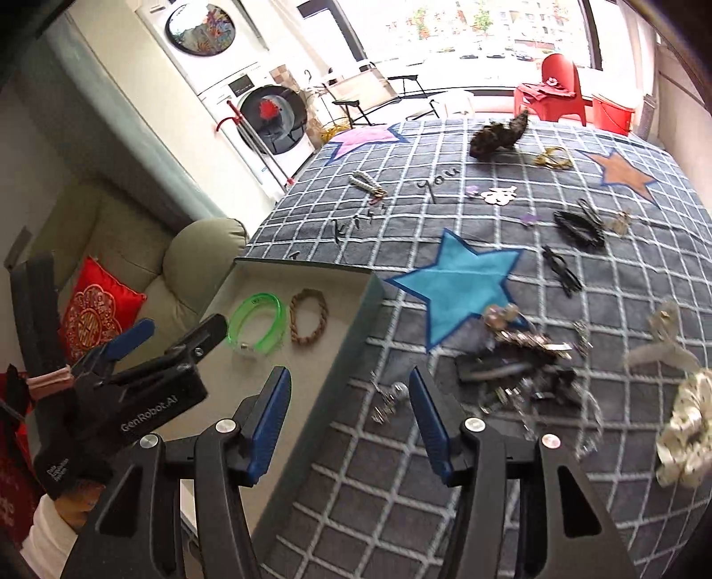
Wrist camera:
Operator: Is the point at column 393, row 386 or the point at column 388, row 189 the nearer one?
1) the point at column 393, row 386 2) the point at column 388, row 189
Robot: 1
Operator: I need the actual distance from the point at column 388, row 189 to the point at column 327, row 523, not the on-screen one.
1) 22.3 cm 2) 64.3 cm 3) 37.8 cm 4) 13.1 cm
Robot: 3
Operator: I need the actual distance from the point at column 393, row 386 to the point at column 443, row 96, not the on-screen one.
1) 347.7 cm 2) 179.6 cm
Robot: 2
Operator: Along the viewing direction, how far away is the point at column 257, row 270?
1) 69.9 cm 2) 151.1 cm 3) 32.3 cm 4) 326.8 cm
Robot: 3
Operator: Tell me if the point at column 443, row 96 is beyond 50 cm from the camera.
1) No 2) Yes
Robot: 2
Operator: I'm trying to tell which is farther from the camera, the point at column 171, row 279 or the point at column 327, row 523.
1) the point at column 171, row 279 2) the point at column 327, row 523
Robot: 1
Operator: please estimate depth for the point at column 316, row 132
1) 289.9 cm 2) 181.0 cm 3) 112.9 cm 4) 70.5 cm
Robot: 2
